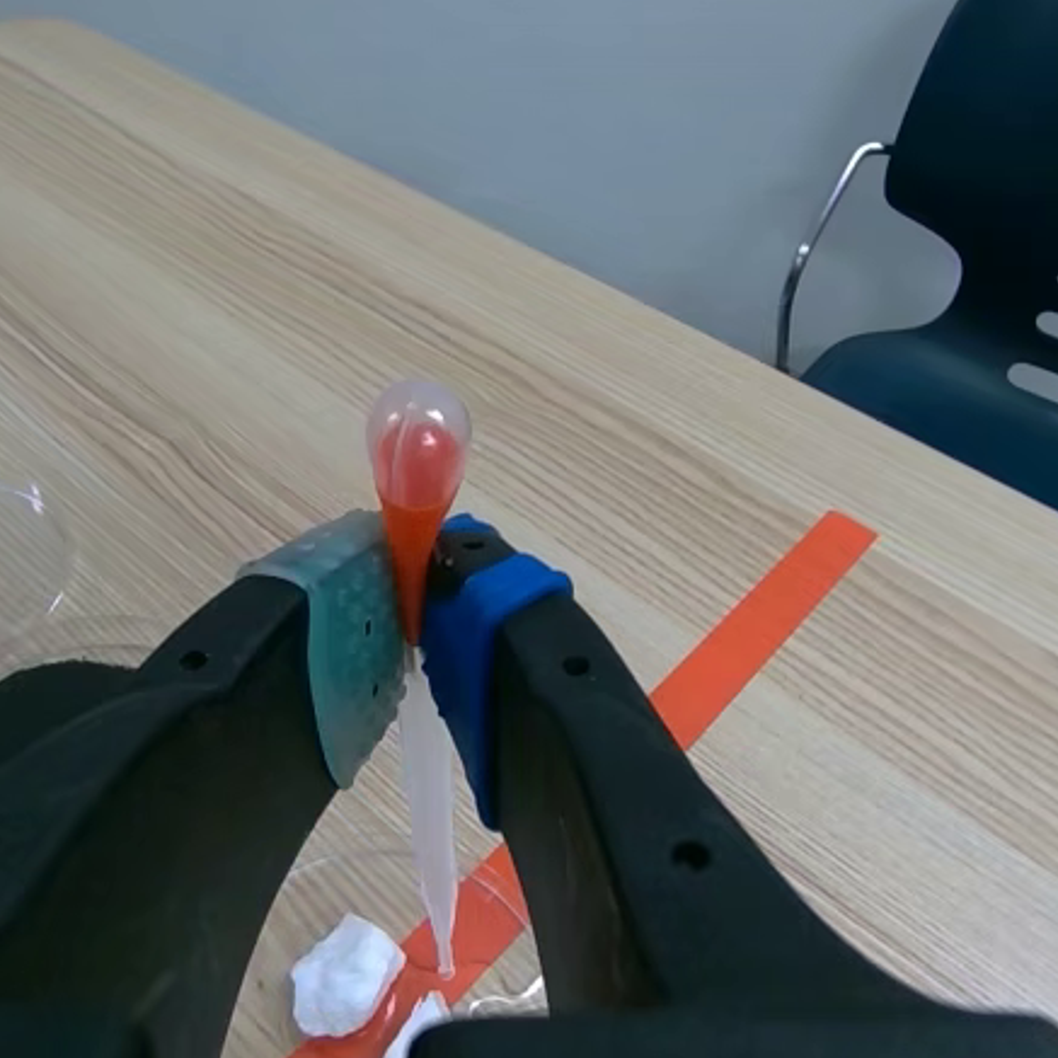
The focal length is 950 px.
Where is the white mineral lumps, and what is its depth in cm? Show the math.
Pixel: (349, 976)
Endpoints: (297, 1027), (389, 934)
Apparent size = √((389 − 297)² + (1027 − 934)²) = 131 px
Real size ≈ 2.9 cm
Depth = focal length × real size / apparent size = 950 × 2.9 / 131 = 21.0 cm
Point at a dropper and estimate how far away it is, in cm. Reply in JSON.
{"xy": [420, 466], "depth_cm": 9.3}
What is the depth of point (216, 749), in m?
0.078
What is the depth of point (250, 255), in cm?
45.9
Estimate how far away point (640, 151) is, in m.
0.931
